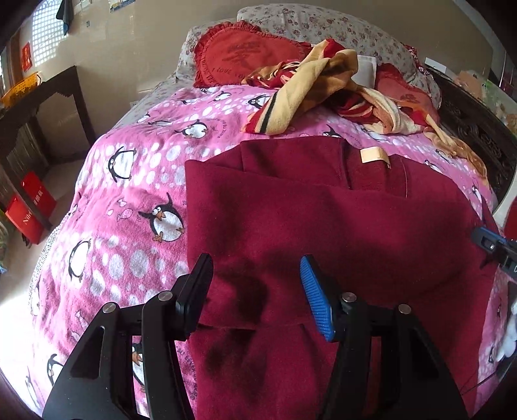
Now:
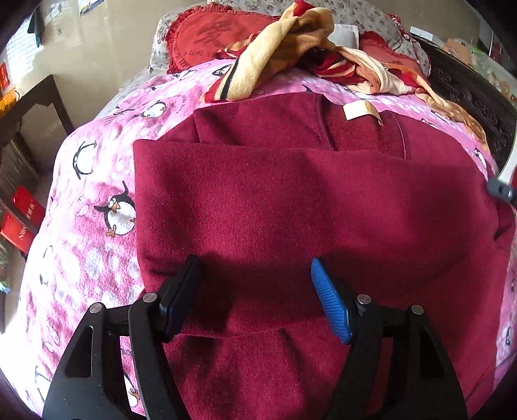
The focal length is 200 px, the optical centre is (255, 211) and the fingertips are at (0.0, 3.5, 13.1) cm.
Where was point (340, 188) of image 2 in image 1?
[353, 219]
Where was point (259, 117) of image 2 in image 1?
[294, 155]
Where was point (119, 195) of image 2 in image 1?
[164, 205]
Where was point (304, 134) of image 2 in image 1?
[329, 173]
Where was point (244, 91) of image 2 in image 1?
[280, 127]
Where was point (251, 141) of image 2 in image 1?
[287, 175]
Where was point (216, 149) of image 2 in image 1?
[260, 179]
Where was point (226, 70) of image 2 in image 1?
[263, 102]
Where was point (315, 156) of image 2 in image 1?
[335, 192]
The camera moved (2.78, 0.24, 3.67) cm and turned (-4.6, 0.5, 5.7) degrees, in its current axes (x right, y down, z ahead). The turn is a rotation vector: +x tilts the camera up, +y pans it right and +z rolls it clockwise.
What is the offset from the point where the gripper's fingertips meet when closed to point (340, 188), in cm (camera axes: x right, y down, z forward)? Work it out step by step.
In image 1: (353, 219)
Lens distortion: too large to triangulate
Estimated depth ≈ 13.9 cm
Right of the camera ≈ 6.3 cm
Down from the camera ≈ -1.7 cm
Offset = (right, down, depth) − fingertips = (6.3, -1.7, 13.9) − (0.0, 3.5, 13.1) = (6.3, -5.2, 0.8) cm
Between the fingers? no
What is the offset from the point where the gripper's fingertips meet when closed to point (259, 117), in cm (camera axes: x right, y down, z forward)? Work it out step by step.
In image 1: (294, 155)
Lens distortion: small
Without the rotation = (294, 155) rotated by (4.6, -0.5, -5.7) degrees = (287, 134)
Disparity in x = 287 − 259 = 28 px
Pixels from centre = 287 − 255 = 32 px
Depth = (focal length × move right − pixels from centre × move ahead) / disparity = (200 × 2.78 − 32 × 3.67) / 28 = (556 − 117.44) / 28 = 438.56 / 28 = 15.7 cm
Right of the camera ≈ 0.3 cm
Down from the camera ≈ -8.1 cm
Offset = (right, down, depth) − fingertips = (0.3, -8.1, 15.7) − (0.0, 3.5, 13.1) = (0.3, -11.6, 2.6) cm
Between the fingers? no
